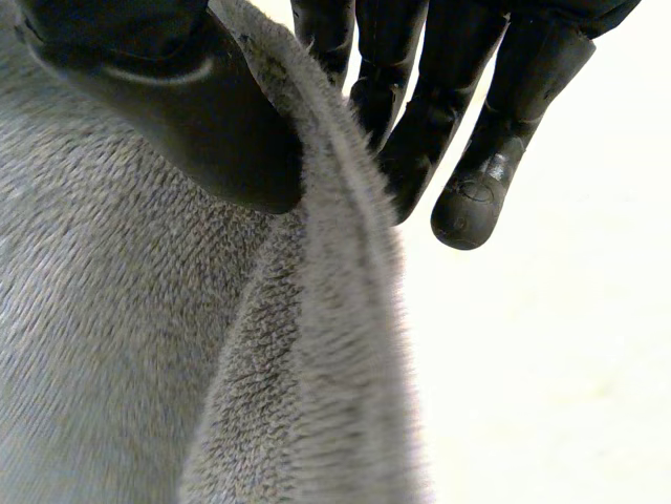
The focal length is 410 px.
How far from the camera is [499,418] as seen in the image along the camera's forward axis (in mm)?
612

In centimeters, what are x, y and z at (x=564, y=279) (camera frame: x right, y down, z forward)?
(33.6, 4.5, 59.3)

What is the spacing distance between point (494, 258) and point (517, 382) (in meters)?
0.186

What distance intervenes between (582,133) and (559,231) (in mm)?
145

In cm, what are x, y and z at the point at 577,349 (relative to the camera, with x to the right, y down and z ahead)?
(34.8, 14.3, 58.1)

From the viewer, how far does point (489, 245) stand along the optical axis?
0.631 metres

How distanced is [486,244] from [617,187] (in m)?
0.190

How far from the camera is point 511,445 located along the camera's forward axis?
1.984ft

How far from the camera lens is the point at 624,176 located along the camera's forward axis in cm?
57.2

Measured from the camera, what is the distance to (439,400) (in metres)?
0.645

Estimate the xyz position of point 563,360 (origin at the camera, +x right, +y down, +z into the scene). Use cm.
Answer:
(33.2, 16.0, 58.7)

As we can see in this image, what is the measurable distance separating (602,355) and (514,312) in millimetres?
126

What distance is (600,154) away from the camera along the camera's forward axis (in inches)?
23.04

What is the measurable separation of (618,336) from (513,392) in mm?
162

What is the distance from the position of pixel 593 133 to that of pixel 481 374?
0.388 m

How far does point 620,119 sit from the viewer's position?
0.579m

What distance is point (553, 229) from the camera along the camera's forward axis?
0.602 metres

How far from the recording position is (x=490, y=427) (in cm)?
61.6
